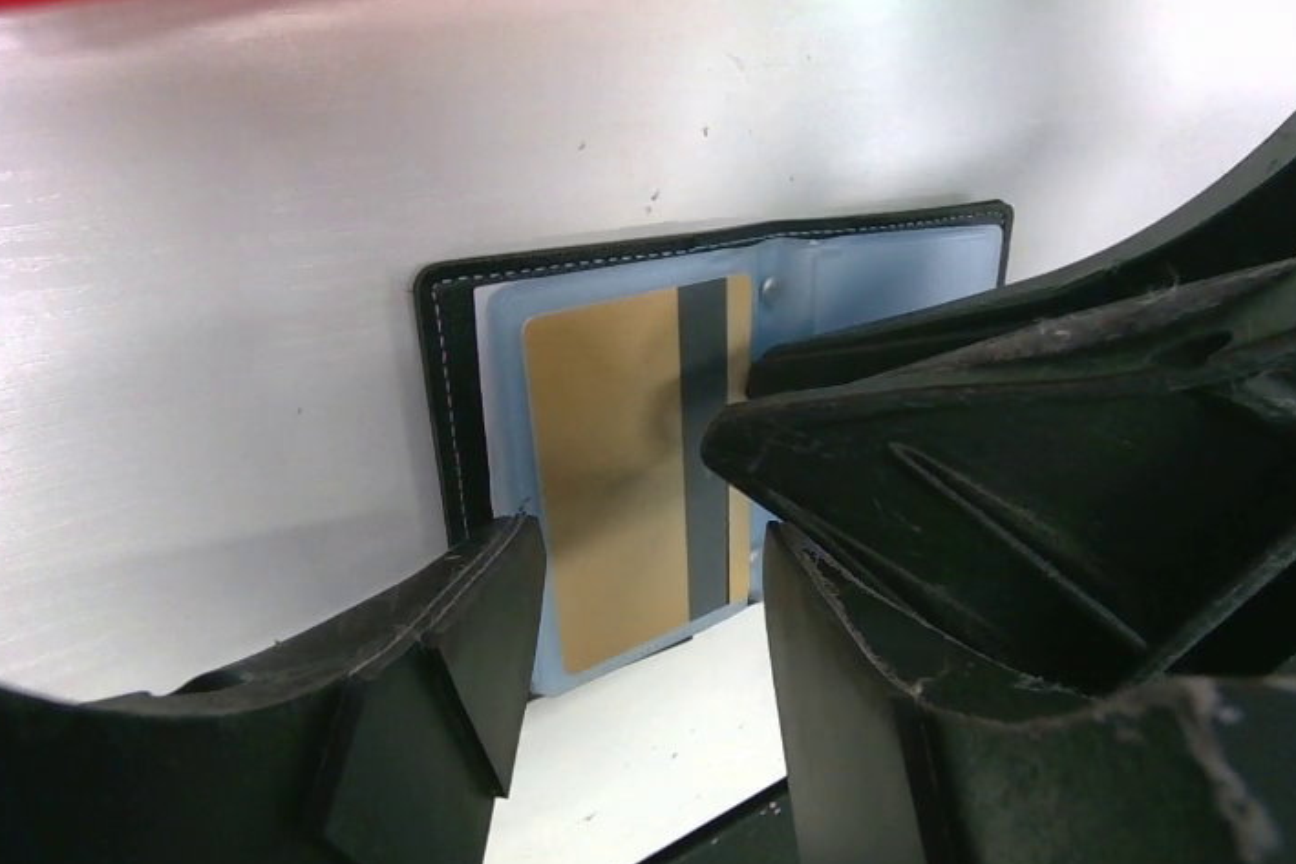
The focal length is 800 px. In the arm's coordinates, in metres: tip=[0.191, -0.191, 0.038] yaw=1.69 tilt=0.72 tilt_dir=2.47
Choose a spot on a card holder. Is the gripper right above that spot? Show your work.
Card holder: pixel (591, 344)
Spot straight below the gripper: (590, 482)
Gap right in the picture ≈ 0.002 m
Gap up in the picture ≈ 0.030 m
Picture right, in the arm's axes = (cos(yaw), sin(yaw)) = (cos(1.69), sin(1.69)) = (-0.119, 0.993)
Picture up, in the arm's axes = (-sin(yaw), cos(yaw)) = (-0.993, -0.119)
Move = gap right × picture right + gap up × picture up = 0.002 × (-0.119, 0.993) + 0.030 × (-0.993, -0.119) = (-0.030, -0.002) m
Target = tip + move = (0.191, -0.191) + (-0.030, -0.002) = (0.161, -0.193) m
Distance to move = √((-0.030)² + (-0.002)²) = 0.030 m
Lined up (within 0.02 m)? 0.030 ≥ 0.02, so no
